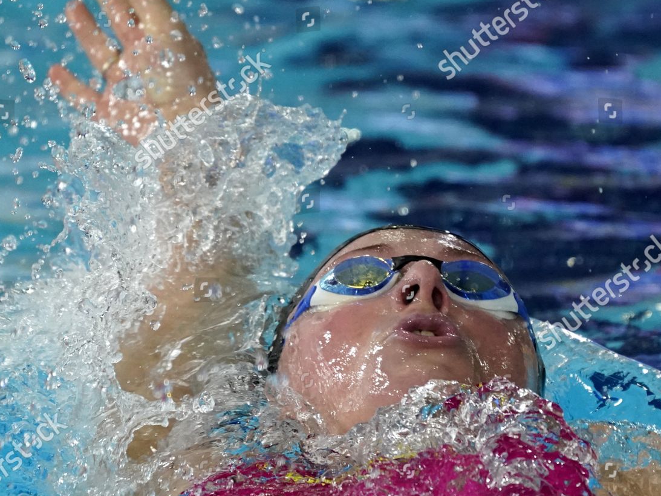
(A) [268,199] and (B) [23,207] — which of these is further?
(B) [23,207]

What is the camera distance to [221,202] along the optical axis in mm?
5813

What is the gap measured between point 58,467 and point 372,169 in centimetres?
408

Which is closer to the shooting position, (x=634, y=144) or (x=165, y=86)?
(x=165, y=86)

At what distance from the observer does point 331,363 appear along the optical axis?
174 inches

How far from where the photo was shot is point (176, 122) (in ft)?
19.1

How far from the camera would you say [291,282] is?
7.32m

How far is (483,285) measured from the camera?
4866 millimetres

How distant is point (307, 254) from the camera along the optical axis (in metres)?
8.79

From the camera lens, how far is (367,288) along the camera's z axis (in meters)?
4.70

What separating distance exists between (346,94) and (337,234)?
0.77m

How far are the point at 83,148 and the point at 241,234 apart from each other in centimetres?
73

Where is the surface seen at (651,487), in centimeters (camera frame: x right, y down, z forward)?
(80, 59, 401)

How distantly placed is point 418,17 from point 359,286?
4.33m

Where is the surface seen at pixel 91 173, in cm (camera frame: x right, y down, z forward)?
(-81, -25, 548)

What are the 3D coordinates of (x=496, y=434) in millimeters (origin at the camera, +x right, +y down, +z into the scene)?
(350, 394, 3409)

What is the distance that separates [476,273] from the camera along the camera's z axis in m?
4.89

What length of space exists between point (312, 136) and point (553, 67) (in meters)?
2.76

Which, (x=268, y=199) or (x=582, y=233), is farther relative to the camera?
(x=582, y=233)

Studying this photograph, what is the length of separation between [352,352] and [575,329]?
450 cm

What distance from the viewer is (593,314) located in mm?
8739
